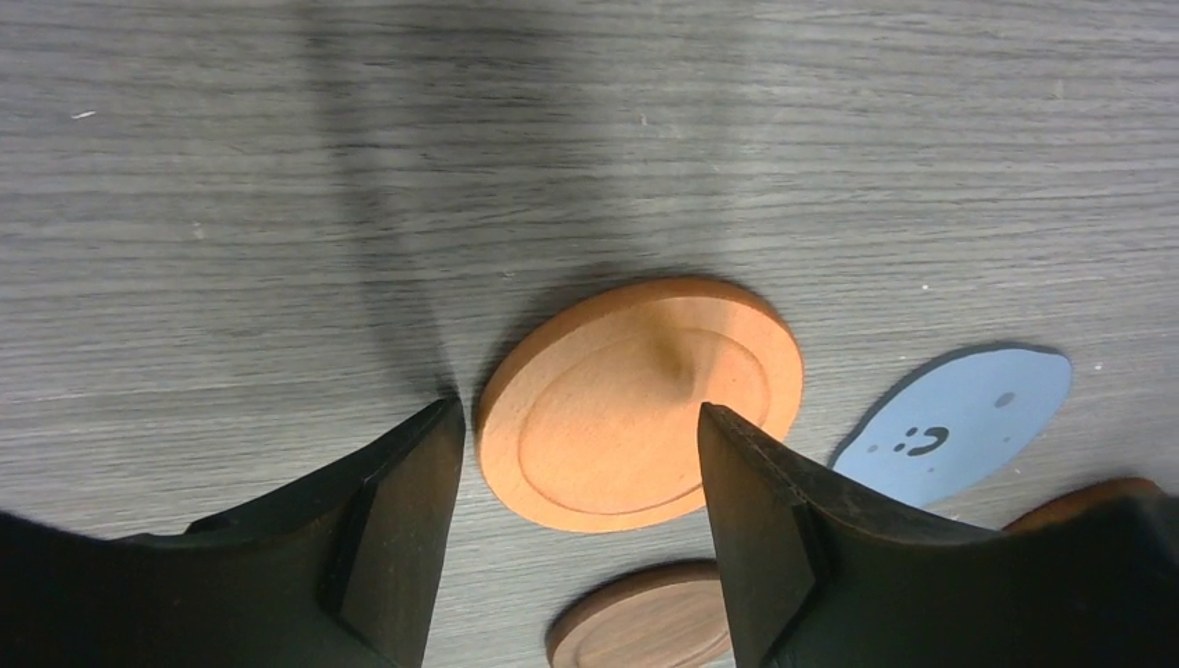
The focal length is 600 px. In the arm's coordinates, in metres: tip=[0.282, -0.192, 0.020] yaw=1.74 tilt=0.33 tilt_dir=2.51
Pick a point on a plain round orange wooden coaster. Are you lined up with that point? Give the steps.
Plain round orange wooden coaster: at (673, 344)
Going straight down, the gripper lands at: (576, 409)
Offset right in the image ~ 0.024 m
Offset up in the image ~ 0.016 m
Image right, in the arm's axes = (cos(yaw), sin(yaw)) = (cos(1.74), sin(1.74)) = (-0.168, 0.986)
Image up, in the arm's axes = (-sin(yaw), cos(yaw)) = (-0.986, -0.168)
Move = offset right * image right + offset up * image up = 0.024 * (-0.168, 0.986) + 0.016 * (-0.986, -0.168) = (-0.020, 0.021) m
Goal = tip + move = (0.282, -0.192) + (-0.020, 0.021) = (0.262, -0.171) m
Distance to move = sqrt((-0.020)**2 + 0.021**2) = 0.029 m
Lined up (within 0.02 m)? 0.029 >= 0.02, so no
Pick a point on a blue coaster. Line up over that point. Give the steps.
Blue coaster: at (968, 409)
Going straight down, the gripper lands at: (576, 409)
Offset right in the image ~ 0.135 m
Offset up in the image ~ -0.034 m
Image right, in the arm's axes = (cos(yaw), sin(yaw)) = (cos(1.74), sin(1.74)) = (-0.168, 0.986)
Image up, in the arm's axes = (-sin(yaw), cos(yaw)) = (-0.986, -0.168)
Move = offset right * image right + offset up * image up = 0.135 * (-0.168, 0.986) + (-0.034) * (-0.986, -0.168) = (0.011, 0.139) m
Goal = tip + move = (0.282, -0.192) + (0.011, 0.139) = (0.293, -0.053) m
Distance to move = sqrt(0.011**2 + 0.139**2) = 0.139 m
Lined up already (within 0.02 m)? 0.139 >= 0.02, so no
